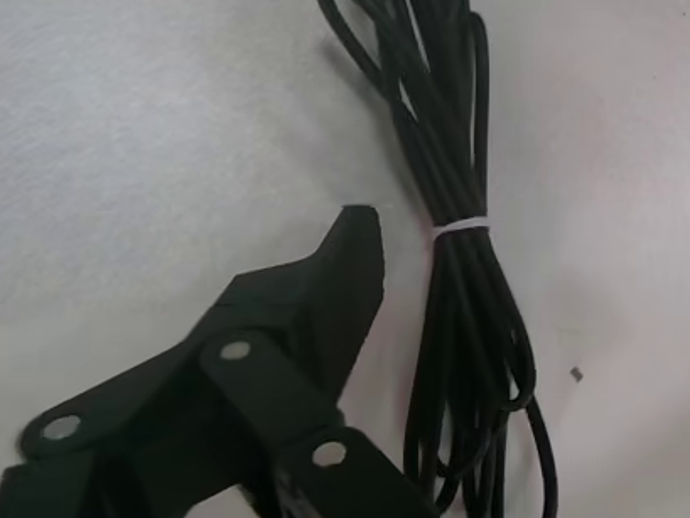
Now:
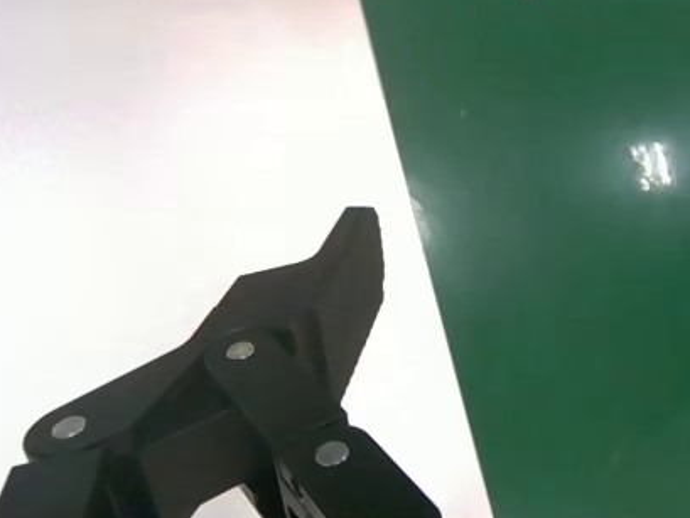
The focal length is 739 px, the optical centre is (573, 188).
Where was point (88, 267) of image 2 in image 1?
out of view
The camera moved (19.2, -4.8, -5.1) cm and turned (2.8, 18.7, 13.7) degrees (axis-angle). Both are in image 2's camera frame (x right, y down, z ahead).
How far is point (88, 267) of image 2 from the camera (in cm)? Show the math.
Same point in image 1: out of view, so can't triangulate
Estimated depth ≈ 29.3 cm
